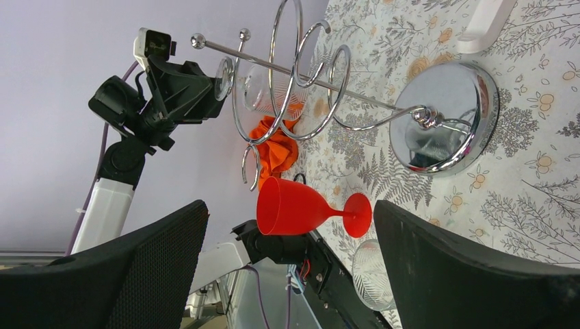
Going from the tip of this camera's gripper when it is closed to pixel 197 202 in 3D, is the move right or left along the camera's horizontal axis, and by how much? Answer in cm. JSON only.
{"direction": "left", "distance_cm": 4.4}

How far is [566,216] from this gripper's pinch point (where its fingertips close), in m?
0.261

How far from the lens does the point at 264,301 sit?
78.2 cm

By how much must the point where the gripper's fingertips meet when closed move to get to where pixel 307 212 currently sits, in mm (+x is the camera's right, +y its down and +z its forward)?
(22, 44, 271)

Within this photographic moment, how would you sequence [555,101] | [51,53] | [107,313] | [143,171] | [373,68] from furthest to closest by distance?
[143,171] > [51,53] > [373,68] > [555,101] > [107,313]

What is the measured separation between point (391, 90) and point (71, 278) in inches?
19.04

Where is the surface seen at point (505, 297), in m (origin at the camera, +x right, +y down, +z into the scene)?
(0.042, 0.026, 0.058)

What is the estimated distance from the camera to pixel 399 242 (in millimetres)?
116

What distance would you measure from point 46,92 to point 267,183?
1.816ft

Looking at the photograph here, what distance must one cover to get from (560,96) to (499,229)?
13.6 centimetres

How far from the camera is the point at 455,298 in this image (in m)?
0.075

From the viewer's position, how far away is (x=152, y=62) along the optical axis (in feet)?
1.372

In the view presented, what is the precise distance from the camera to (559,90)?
271 mm

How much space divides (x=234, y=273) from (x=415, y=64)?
884 mm

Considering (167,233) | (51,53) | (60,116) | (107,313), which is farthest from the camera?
(60,116)

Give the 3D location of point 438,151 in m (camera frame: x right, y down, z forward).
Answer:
(0.173, -0.019, 0.351)

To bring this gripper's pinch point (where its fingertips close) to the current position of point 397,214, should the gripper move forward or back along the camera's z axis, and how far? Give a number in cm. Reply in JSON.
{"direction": "back", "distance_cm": 3.0}

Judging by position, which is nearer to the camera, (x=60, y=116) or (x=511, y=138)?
(x=511, y=138)

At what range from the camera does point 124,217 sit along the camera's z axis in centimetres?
46.4

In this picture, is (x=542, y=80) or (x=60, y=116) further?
(x=60, y=116)

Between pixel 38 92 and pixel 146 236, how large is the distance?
2.446 feet

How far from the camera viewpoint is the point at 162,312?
98mm

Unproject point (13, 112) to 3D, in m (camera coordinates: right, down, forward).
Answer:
(-0.593, -0.118, 0.621)

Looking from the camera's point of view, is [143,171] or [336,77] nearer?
[336,77]

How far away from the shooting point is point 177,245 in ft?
0.363

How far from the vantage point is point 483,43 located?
1.076ft

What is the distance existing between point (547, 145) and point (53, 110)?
85.6cm
